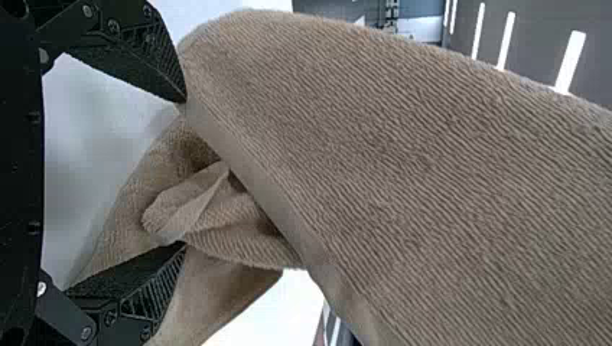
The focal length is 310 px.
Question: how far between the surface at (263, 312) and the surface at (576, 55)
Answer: around 4.162 m

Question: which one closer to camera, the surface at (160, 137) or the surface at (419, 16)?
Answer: the surface at (160, 137)

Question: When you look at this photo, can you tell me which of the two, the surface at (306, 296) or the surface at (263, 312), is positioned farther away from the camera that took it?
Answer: the surface at (306, 296)

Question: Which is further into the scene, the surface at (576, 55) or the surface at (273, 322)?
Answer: the surface at (576, 55)

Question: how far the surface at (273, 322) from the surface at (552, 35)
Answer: around 4.830 m

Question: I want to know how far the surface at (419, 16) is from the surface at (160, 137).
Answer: around 14.620 m

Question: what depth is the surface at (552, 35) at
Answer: around 3.747 m

